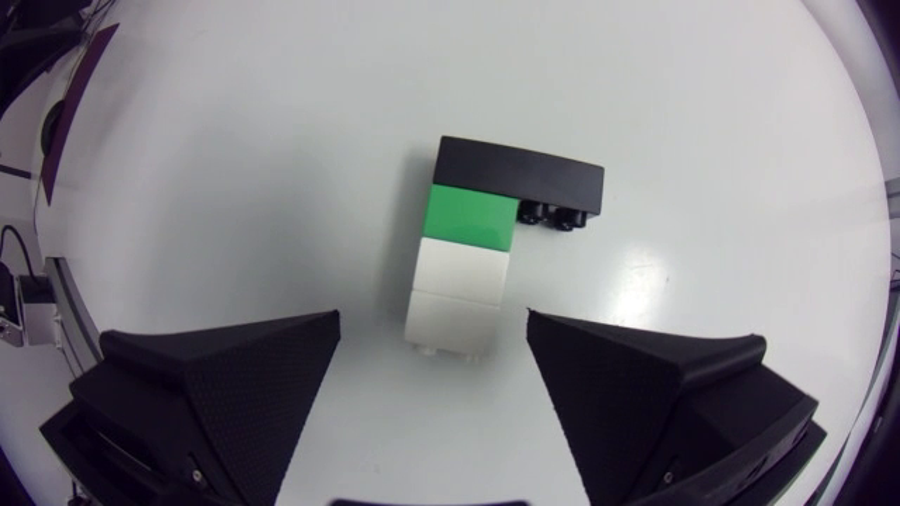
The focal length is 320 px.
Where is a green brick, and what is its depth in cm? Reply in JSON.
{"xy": [470, 217], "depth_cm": 11.3}
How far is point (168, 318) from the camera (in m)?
0.159
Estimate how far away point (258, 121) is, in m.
0.160
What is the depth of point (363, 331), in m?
0.144
